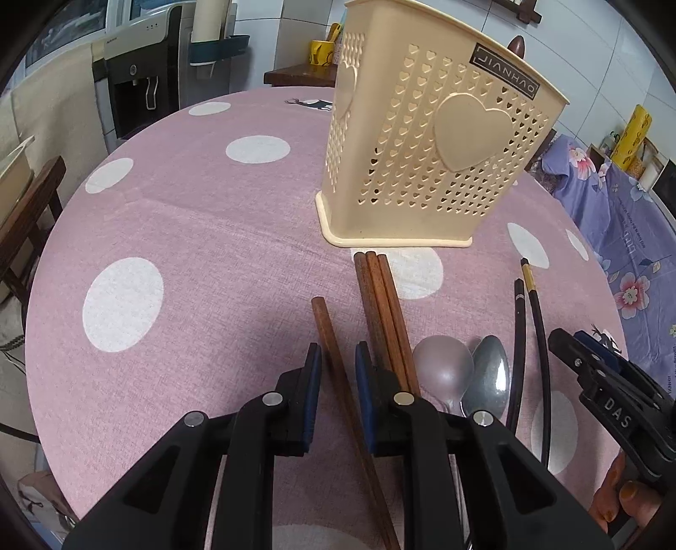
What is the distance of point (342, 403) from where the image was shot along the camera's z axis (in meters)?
0.12

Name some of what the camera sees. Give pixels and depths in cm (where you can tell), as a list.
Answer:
- single brown wooden chopstick (334, 360): 12.8 cm
- pink dotted tablecloth (203, 237): 15.9 cm
- cream perforated utensil holder (427, 148): 12.1 cm
- wooden chair (30, 212)
- water dispenser (140, 76)

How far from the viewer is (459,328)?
0.15 m

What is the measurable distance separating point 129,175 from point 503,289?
375mm

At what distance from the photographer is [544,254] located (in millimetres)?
236

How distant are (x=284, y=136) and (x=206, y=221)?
16.2 cm

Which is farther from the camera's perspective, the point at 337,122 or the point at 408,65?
the point at 337,122

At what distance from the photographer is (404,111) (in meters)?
0.10

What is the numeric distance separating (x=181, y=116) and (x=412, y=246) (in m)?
0.39

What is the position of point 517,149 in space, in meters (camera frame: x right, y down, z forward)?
(0.114, -0.086, 0.119)

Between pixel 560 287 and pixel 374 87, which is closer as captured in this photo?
pixel 374 87

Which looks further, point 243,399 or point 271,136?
point 271,136

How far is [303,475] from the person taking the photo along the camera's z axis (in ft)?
0.31

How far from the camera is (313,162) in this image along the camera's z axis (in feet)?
0.77

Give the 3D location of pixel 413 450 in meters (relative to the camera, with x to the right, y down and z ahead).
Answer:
(0.019, 0.042, 0.053)

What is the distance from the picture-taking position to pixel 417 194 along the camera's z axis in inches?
5.94

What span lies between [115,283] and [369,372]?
16.6cm

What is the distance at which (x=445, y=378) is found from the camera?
0.13 m
